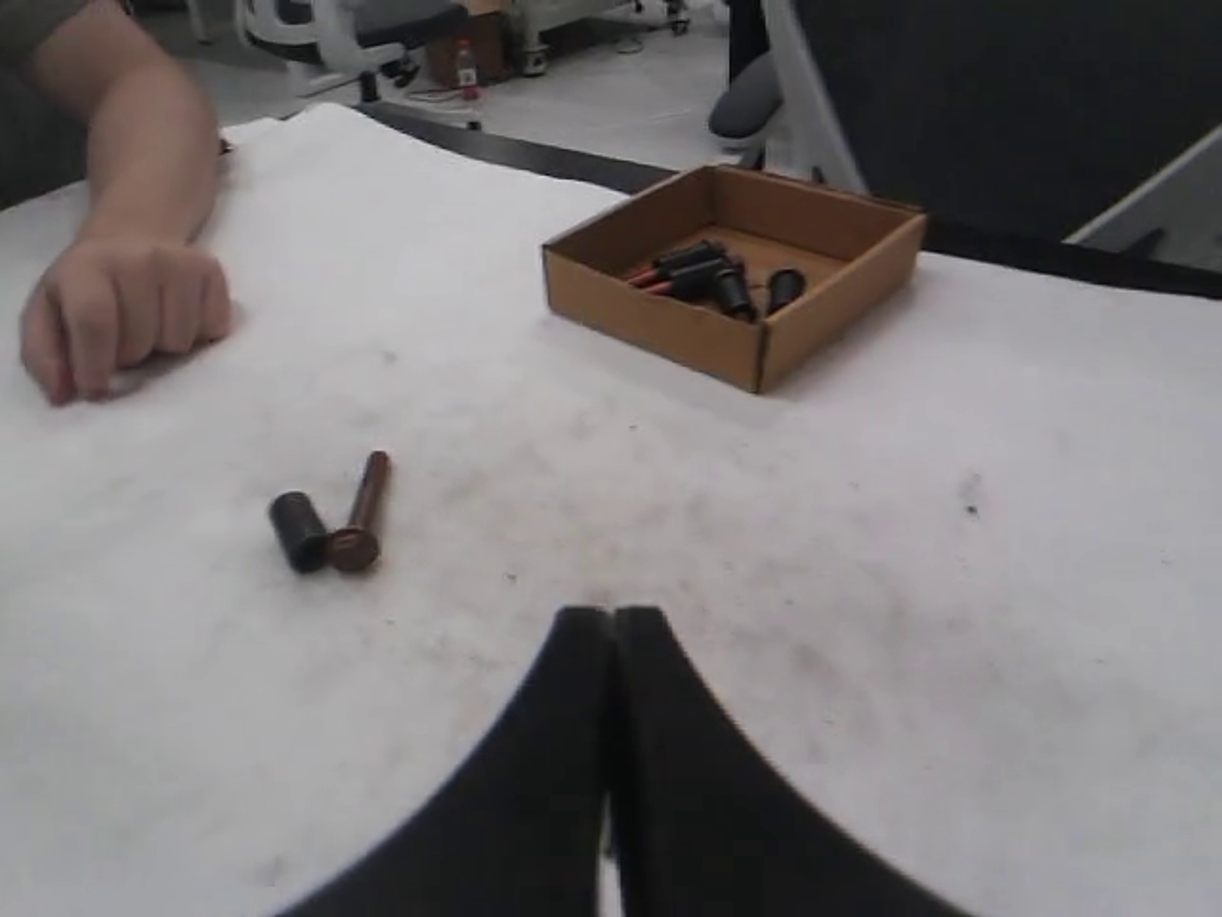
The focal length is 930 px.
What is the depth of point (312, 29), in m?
2.563
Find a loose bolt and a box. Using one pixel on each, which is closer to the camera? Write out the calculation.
Loose bolt: at (359, 501), depth: about 39.4 cm
Box: at (650, 308), depth: about 48.0 cm
Compare the depths: 39.4 < 48.0
Closer: loose bolt
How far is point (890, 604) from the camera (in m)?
0.345
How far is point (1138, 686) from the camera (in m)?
0.312
